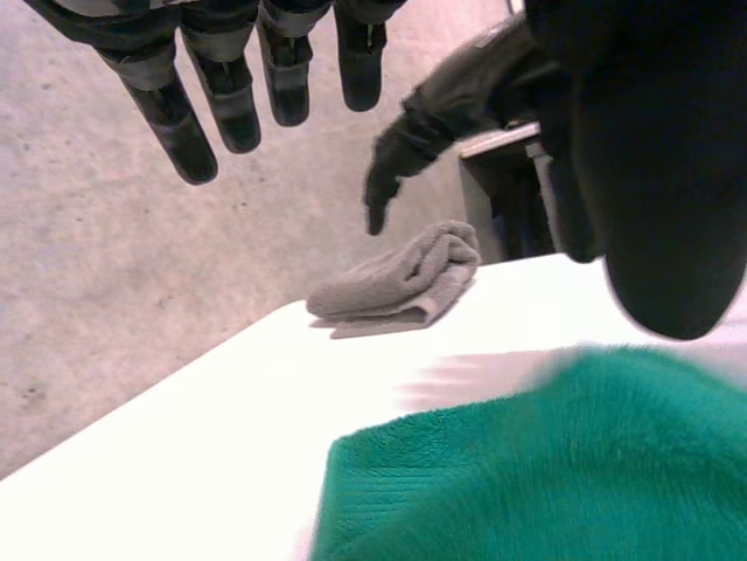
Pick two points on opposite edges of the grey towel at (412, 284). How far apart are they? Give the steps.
True span ≈ 20.9 cm
Opposite edges: (337, 325), (478, 250)
Span in the image = sqrt((478 - 337)^2 + (325 - 250)^2) = 160 px
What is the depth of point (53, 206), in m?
0.616
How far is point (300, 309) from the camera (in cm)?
81.3
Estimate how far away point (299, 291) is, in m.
0.952
